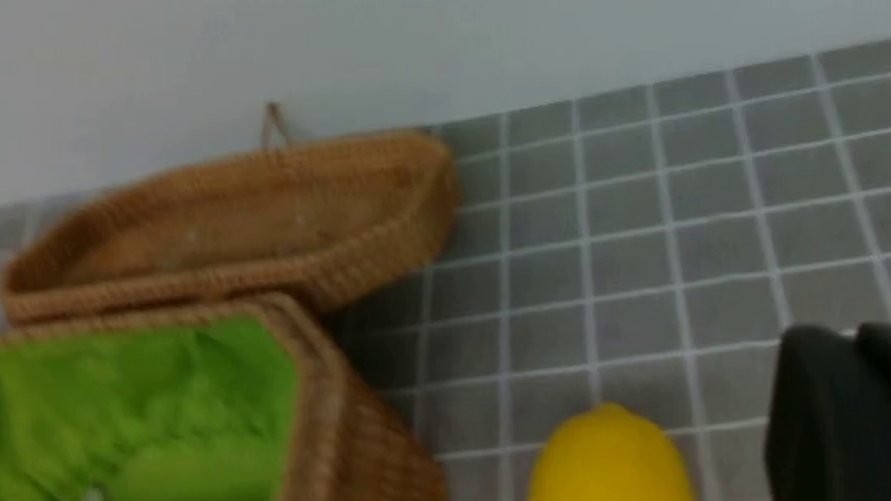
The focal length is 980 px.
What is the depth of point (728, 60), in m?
0.622
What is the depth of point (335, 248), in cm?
49.5
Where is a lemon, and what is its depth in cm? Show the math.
Position in the image: (610, 461)
Edge pixels: (540, 451), (679, 451)
Size in pixels = 679 − 540 = 139 px
Actual size ≈ 6.0 cm
Distance from the camera = focal length × actual size / size in pixels = 980 × 6.0 / 139 = 42.3 cm
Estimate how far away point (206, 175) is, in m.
0.657
